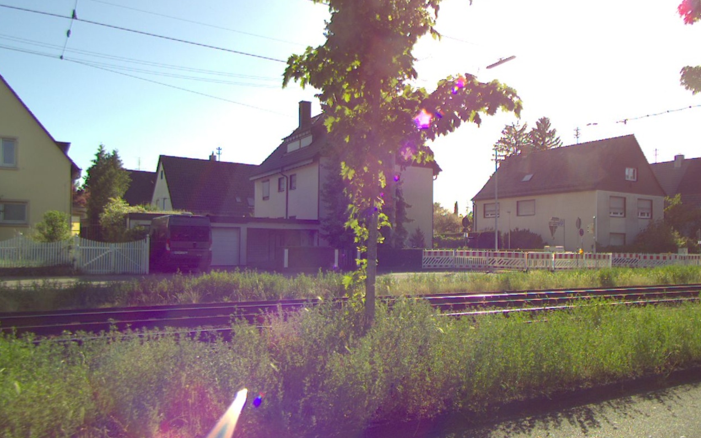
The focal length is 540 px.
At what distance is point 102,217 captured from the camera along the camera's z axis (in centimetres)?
2804

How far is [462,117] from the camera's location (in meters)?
5.97

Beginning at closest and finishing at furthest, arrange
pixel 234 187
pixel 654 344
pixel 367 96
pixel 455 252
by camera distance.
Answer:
pixel 367 96 < pixel 654 344 < pixel 455 252 < pixel 234 187

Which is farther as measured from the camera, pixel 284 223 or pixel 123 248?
pixel 284 223

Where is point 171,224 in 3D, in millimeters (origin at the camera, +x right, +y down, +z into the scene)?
(-7748, 225, 23521)

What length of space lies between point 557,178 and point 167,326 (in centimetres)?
4785

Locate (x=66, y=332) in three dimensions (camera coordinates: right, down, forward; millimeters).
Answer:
(-4573, 1758, 8708)

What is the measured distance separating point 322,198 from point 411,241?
7.77m

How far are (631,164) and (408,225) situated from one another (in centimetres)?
2624

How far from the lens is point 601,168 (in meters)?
47.9

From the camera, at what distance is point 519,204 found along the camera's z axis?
54466 mm

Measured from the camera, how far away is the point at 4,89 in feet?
83.9

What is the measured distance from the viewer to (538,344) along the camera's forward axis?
5.45 metres

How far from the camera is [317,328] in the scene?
5179 millimetres

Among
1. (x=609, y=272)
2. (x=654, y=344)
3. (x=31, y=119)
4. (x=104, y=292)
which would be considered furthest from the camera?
(x=31, y=119)

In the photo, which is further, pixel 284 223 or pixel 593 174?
pixel 593 174

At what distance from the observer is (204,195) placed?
175 feet

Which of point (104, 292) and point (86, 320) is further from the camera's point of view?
point (104, 292)

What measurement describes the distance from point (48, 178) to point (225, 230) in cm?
908

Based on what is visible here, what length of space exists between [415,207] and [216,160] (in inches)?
1105

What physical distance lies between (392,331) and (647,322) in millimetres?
3931

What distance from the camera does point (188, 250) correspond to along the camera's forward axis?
23.8m

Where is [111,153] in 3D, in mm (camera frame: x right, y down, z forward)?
(-15346, -4024, 35102)
